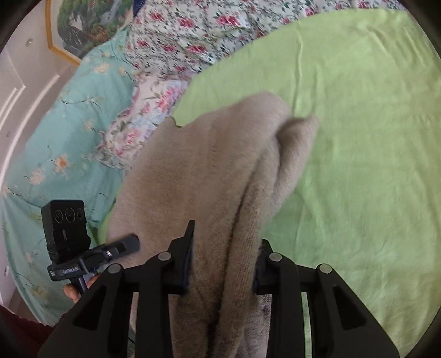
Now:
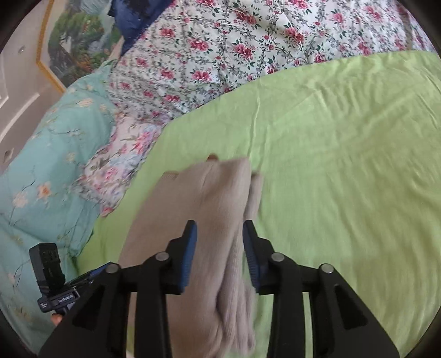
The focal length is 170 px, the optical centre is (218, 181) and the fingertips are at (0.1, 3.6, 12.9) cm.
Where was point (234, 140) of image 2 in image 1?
[274, 83]
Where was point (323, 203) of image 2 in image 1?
[406, 174]
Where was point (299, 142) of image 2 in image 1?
[362, 86]
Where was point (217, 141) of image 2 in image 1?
[253, 86]
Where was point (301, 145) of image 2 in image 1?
[365, 90]
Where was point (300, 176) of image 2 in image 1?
[371, 129]
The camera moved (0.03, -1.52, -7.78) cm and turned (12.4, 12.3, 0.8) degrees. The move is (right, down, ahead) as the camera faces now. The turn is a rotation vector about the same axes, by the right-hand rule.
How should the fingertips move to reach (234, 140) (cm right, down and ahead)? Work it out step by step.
Same point in image 1: (274, 83)
Lens distortion: too large to triangulate
Depth by eye ≈ 32.8 cm
Right of the camera ≈ 3.1 cm
Down from the camera ≈ -8.1 cm
Offset = (right, down, depth) − fingertips = (3.1, -8.1, 32.8) − (0.1, 3.6, 12.9) = (3.0, -11.7, 19.9) cm
Between the fingers? no
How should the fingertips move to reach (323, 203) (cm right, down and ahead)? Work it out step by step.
Same point in image 1: (406, 174)
Lens distortion: too large to triangulate
Depth by eye ≈ 17.2 cm
Right of the camera ≈ 12.4 cm
Down from the camera ≈ 2.6 cm
Offset = (right, down, depth) − fingertips = (12.4, 2.6, 17.2) − (0.1, 3.6, 12.9) = (12.3, -1.0, 4.3) cm
Between the fingers? no
